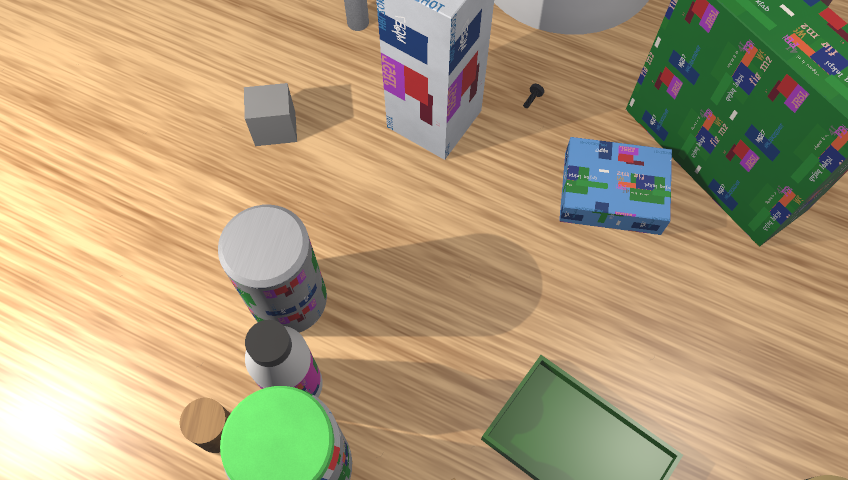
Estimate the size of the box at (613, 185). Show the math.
Real size ≈ 9.4 cm
Opposite edges: (563, 179), (670, 192)
Apparent size = √((670 − 563)² + (192 − 179)²) = 108 px
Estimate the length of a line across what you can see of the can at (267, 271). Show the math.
Real size ≈ 6.2 cm
Opposite edges: (233, 283), (315, 256)
Apparent size = √((315 − 233)² + (283 − 256)²) = 86 px
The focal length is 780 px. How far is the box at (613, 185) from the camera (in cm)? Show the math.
Depth = focal length × real size ÷ apparent size = 780 × 9.4 ÷ 108 = 67.9 cm
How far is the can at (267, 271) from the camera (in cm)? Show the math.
Depth = focal length × real size ÷ apparent size = 780 × 6.2 ÷ 86 = 56.2 cm
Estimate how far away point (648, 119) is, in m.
0.729
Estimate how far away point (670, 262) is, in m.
0.689
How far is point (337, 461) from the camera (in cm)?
52.1
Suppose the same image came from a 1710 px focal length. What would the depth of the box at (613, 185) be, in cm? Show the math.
Depth = focal length × real size ÷ apparent size = 1710 × 9.4 ÷ 108 = 148.8 cm
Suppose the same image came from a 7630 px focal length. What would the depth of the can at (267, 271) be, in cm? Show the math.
Depth = focal length × real size ÷ apparent size = 7630 × 6.2 ÷ 86 = 550.1 cm
